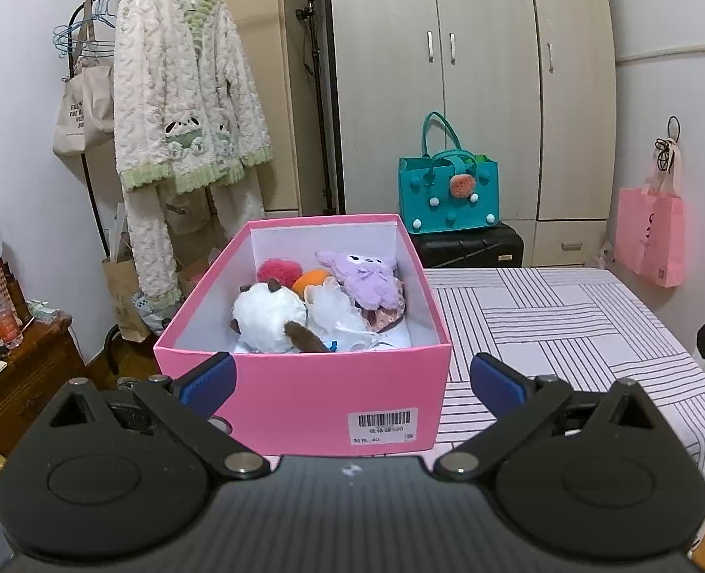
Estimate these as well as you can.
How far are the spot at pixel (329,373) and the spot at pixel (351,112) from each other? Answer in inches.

Going straight from the spot at pixel (329,373) to the spot at pixel (351,112) covers 39.0 inches.

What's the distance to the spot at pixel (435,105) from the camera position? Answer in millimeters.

Measured from the camera, the spot at pixel (435,105) is 1005 millimeters away.

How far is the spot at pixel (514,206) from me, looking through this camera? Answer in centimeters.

The spot at pixel (514,206) sits 114.6 centimeters from the camera.

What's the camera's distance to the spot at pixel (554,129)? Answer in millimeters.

The depth of the spot at pixel (554,129) is 1010 millimeters.

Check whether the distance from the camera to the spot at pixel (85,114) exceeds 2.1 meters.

No.

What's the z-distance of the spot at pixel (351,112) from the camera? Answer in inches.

In camera coordinates, the spot at pixel (351,112) has a depth of 40.3 inches.

